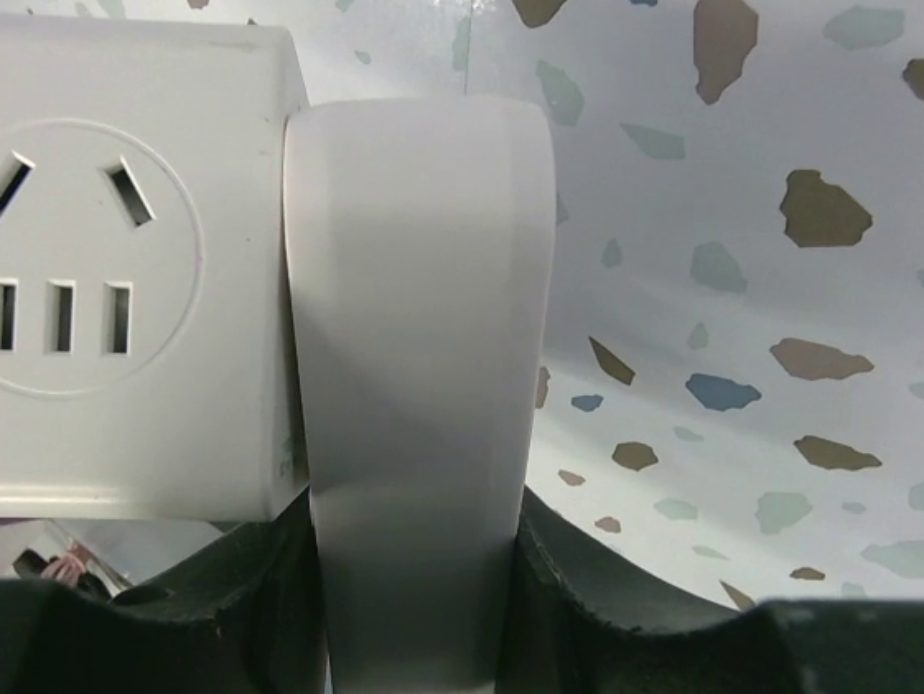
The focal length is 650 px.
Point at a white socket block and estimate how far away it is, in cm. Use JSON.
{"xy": [86, 340], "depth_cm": 7.3}
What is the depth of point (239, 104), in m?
0.076
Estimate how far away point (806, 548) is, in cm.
19.5
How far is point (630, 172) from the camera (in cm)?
15.1
